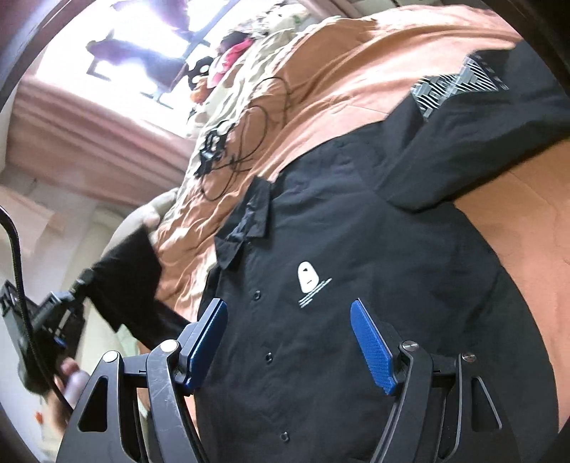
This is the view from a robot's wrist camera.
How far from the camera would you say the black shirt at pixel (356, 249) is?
203 mm, roughly.
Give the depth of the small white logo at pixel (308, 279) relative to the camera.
The camera is 246 mm from the small white logo at pixel (308, 279).
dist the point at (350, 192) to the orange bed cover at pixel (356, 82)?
Straight line: 267 mm.
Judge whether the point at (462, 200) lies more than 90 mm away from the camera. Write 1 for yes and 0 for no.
1
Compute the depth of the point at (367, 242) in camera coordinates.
That's 194 mm.
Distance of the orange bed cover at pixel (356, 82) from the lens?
The camera is 316 mm from the orange bed cover at pixel (356, 82).
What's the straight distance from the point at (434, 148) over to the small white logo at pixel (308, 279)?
Looks like 187 mm.
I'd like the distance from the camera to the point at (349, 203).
Approximately 231 mm.
